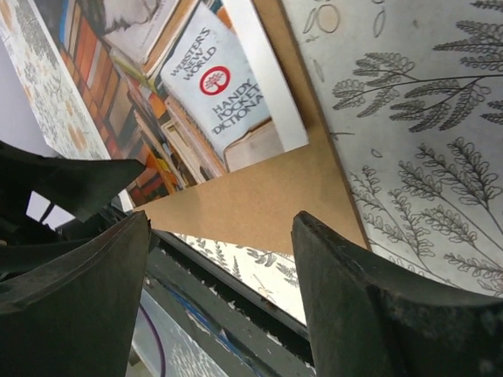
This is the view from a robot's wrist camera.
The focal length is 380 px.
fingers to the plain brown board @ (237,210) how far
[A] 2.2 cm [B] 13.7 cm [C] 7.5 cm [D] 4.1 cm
[C] 7.5 cm
